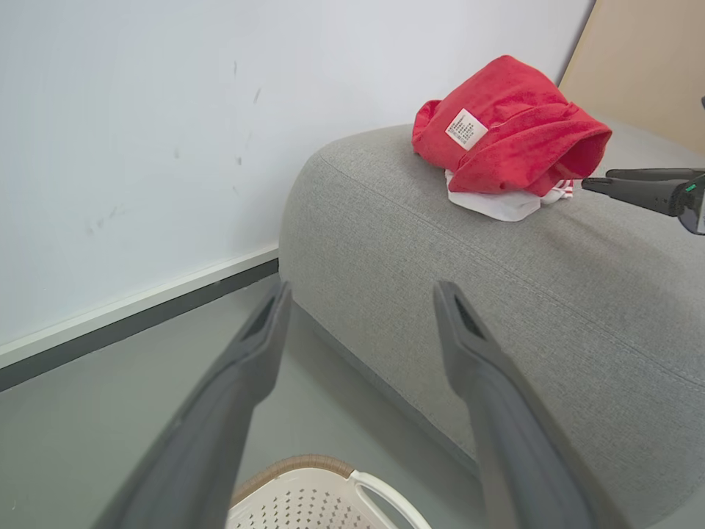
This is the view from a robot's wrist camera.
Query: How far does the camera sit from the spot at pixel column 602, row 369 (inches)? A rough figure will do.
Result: Approximately 11in.
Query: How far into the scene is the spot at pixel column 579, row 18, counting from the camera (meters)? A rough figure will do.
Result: Approximately 1.11m.
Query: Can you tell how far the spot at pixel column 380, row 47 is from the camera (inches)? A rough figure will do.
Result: Approximately 24in.
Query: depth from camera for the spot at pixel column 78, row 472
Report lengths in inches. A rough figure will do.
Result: Approximately 15in.
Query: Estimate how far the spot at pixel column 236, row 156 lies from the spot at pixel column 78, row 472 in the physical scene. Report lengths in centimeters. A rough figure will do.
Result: Approximately 43cm.
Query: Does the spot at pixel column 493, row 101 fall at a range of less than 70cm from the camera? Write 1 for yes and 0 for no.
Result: 1
